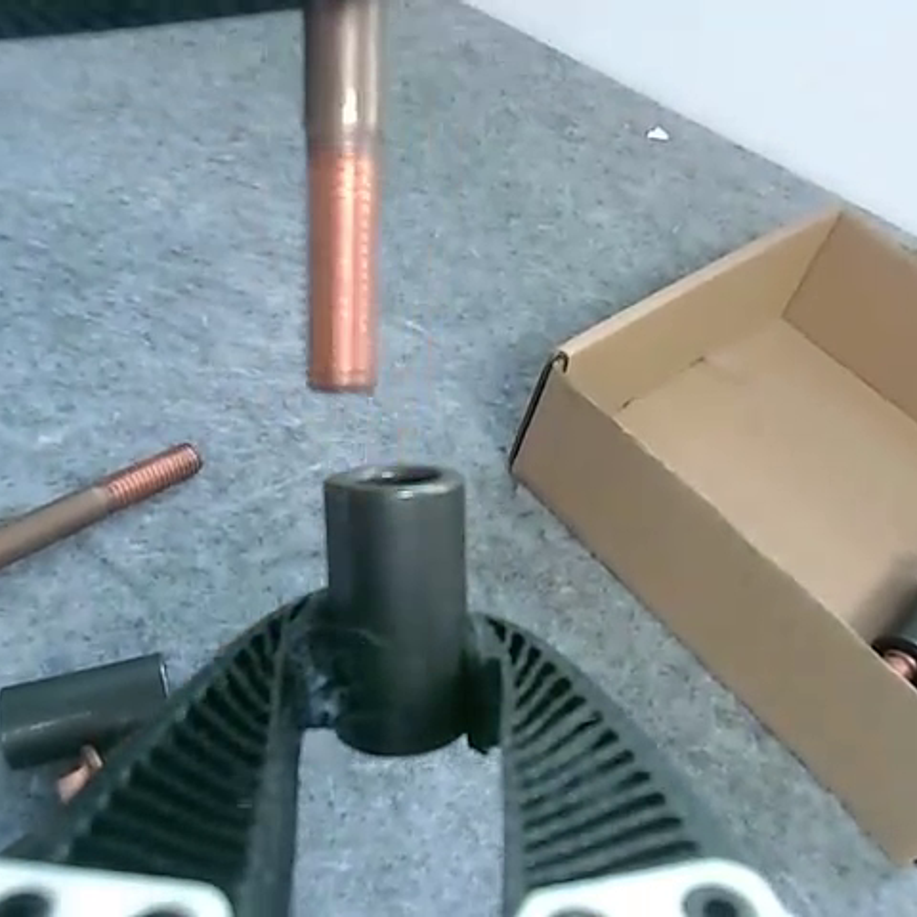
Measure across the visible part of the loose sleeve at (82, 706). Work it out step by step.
Actual span ~ 1.7 cm
Edge pixels: (74, 671), (91, 745)
Span in pixels = sqrt((91 - 74)**2 + (745 - 671)**2) = 76 px
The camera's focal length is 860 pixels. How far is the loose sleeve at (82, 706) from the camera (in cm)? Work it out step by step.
Depth = focal length * actual span / span in pixels = 860 * 1.7 / 76 = 19.2 cm
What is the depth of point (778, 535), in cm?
27.0
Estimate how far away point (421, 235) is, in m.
0.336
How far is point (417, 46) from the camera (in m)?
0.434
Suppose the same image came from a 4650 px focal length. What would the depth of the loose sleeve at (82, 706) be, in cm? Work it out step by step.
Depth = focal length * actual span / span in pixels = 4650 * 1.7 / 76 = 104.0 cm
